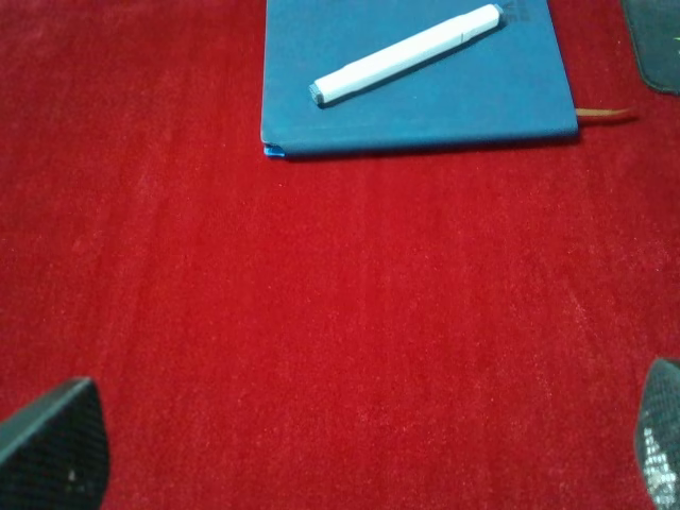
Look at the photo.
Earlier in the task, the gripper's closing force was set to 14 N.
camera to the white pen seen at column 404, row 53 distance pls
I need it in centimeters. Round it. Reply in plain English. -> The camera is 45cm from the white pen seen at column 404, row 53.
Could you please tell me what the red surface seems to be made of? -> Soft, velvet-like fabric
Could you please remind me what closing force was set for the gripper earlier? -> 14 N
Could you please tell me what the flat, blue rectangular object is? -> It is a notebook with a blue cover.
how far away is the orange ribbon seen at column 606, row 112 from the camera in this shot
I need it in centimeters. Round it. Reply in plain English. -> Depth: 44cm.
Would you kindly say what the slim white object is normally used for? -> Writing or drawing
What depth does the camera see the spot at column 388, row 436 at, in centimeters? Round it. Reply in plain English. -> It's roughly 34cm from the lens.
